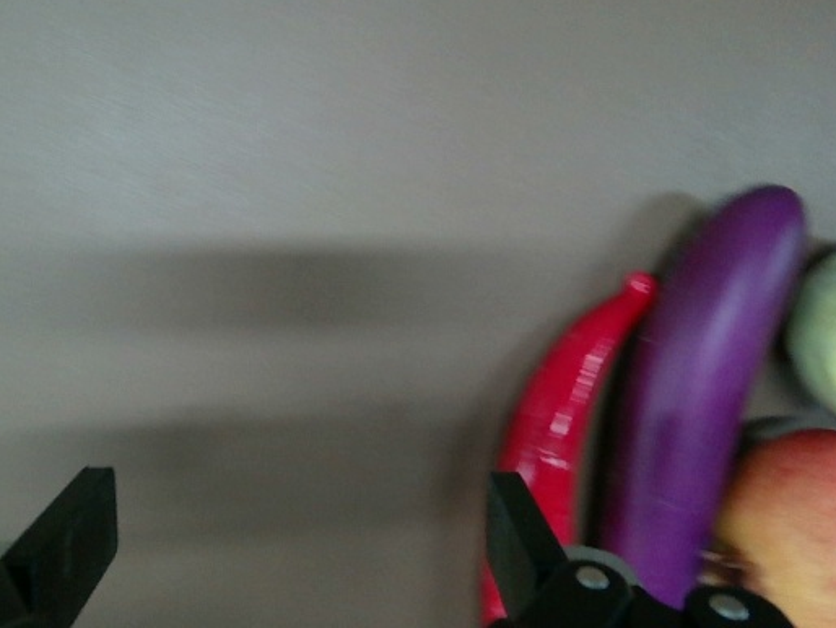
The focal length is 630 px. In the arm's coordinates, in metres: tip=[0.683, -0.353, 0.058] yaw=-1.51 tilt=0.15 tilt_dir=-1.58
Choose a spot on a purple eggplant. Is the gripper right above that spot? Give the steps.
Purple eggplant: at (708, 331)
Where the gripper would land: (288, 399)
Gap right in the image ≈ 0.141 m
Gap up in the image ≈ 0.025 m
Image right, in the arm's axes = (cos(yaw), sin(yaw)) = (cos(-1.51), sin(-1.51)) = (0.061, -0.998)
Image up, in the arm's axes = (-sin(yaw), cos(yaw)) = (0.998, 0.061)
Move = gap right * image right + gap up * image up = 0.141 * (0.061, -0.998) + 0.025 * (0.998, 0.061) = (0.034, -0.139) m
New position = tip + move = (0.683, -0.353) + (0.034, -0.139) = (0.717, -0.492) m
Length of the move = sqrt(0.034^2 + (-0.139)^2) = 0.143 m
Lined up (within 0.02 m)? 0.143 >= 0.02, so no
